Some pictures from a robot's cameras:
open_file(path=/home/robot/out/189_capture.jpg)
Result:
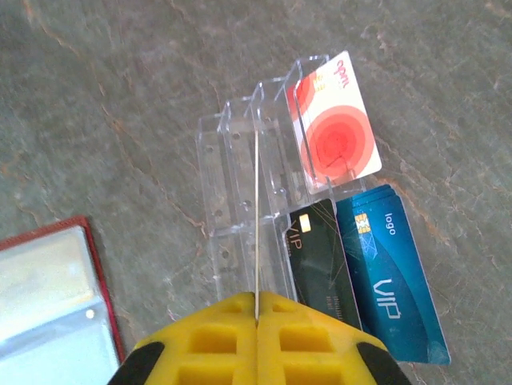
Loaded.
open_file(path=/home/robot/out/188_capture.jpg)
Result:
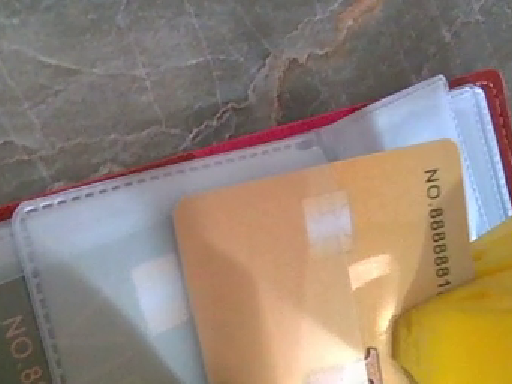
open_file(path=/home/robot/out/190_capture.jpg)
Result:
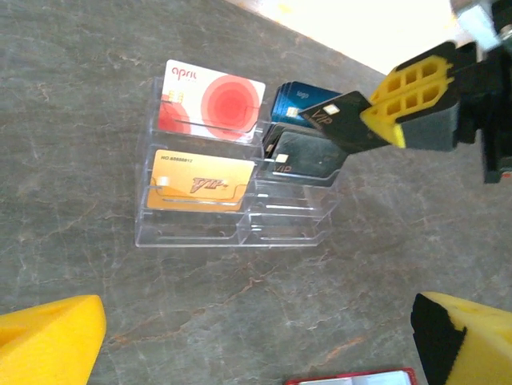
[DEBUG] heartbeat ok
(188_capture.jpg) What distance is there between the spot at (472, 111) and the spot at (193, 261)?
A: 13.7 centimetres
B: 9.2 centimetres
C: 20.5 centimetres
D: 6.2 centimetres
B: 9.2 centimetres
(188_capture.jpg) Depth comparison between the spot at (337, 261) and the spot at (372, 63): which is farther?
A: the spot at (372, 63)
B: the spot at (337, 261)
A: the spot at (372, 63)
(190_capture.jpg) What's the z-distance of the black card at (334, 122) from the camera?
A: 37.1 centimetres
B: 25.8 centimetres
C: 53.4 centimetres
B: 25.8 centimetres
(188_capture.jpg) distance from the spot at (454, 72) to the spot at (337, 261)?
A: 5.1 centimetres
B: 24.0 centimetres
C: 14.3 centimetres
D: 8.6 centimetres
D: 8.6 centimetres
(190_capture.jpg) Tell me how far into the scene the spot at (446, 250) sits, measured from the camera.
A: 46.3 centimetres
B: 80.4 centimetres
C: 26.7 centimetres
A: 46.3 centimetres
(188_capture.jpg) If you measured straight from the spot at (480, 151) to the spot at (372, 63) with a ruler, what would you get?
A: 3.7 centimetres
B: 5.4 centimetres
A: 3.7 centimetres
